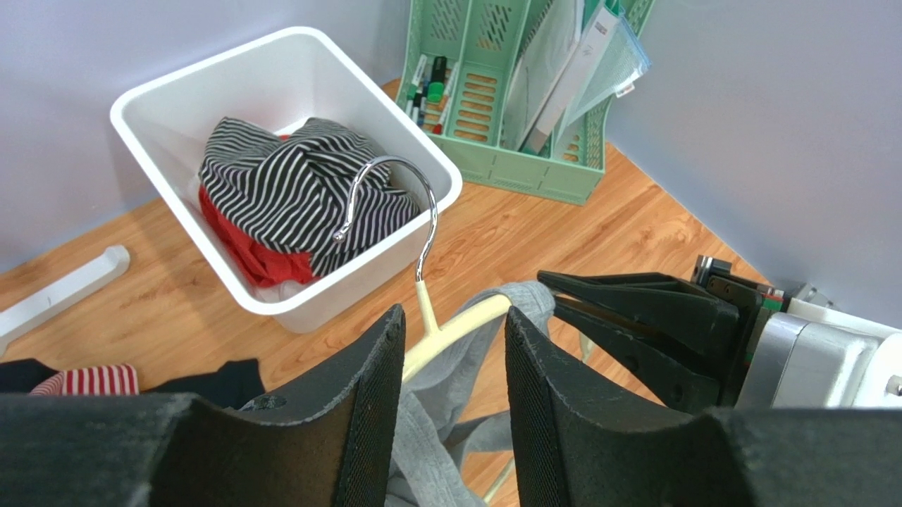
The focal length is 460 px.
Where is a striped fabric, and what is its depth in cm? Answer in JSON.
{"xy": [273, 180], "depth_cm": 47.7}
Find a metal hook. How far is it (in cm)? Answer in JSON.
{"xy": [340, 236], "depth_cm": 49.3}
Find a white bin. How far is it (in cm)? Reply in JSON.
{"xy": [286, 79], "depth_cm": 65.3}
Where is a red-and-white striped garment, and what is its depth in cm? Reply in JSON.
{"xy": [99, 379], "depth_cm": 50.4}
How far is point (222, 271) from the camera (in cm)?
44.6
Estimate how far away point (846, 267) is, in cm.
65.6
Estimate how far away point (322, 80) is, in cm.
66.1
